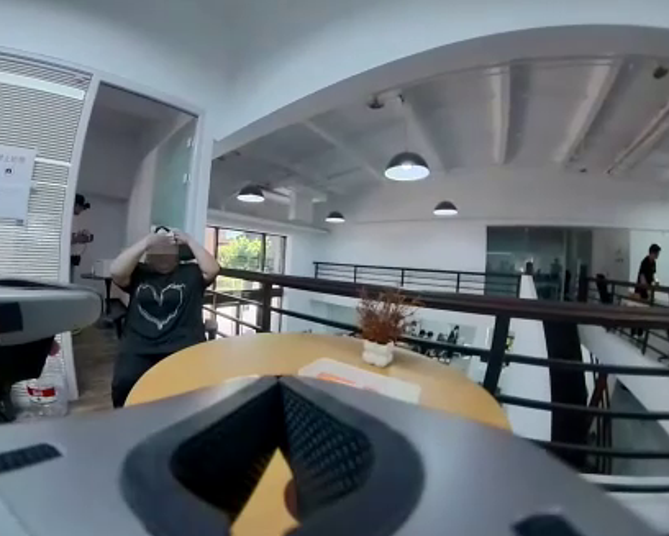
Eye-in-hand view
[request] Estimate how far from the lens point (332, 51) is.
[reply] Close to 1.09 meters.
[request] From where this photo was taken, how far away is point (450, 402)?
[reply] 0.60 meters from the camera.
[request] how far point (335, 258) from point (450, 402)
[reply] About 5.85 meters.
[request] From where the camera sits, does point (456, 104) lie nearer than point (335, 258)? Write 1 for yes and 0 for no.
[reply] 1
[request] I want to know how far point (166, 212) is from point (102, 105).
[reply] Around 1.76 meters, point to point.
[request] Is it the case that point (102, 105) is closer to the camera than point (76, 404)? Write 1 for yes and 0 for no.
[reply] 0
